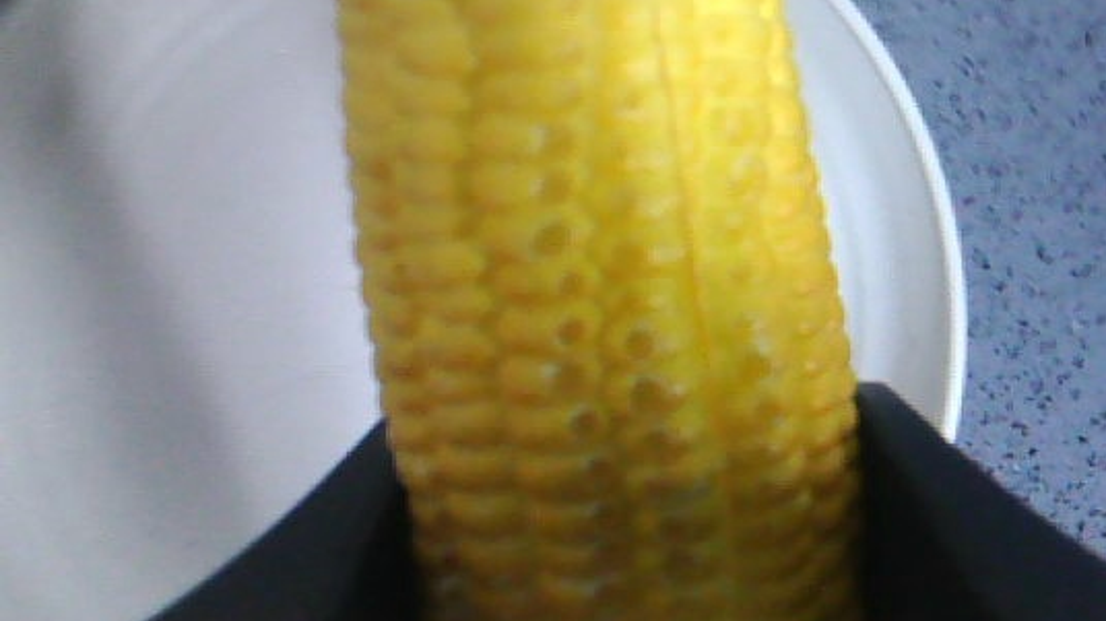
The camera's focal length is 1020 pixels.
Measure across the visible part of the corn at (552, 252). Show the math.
True size ≈ 4.4 cm
Edge pixels: (364, 283), (822, 209)
Size in pixels = √((822 - 364)² + (283 - 209)²) = 464 px
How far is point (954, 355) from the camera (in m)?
0.20
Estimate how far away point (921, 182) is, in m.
0.21
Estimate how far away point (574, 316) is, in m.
0.09
